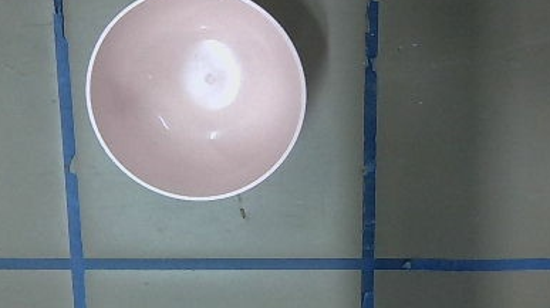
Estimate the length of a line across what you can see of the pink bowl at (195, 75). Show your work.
Physical span ≈ 14.9 cm
Opposite edges: (87, 92), (304, 92)
Span in the image = 304 - 87 = 217 px
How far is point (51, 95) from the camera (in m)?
0.52
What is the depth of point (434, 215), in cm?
53.4
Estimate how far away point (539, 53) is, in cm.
50.8
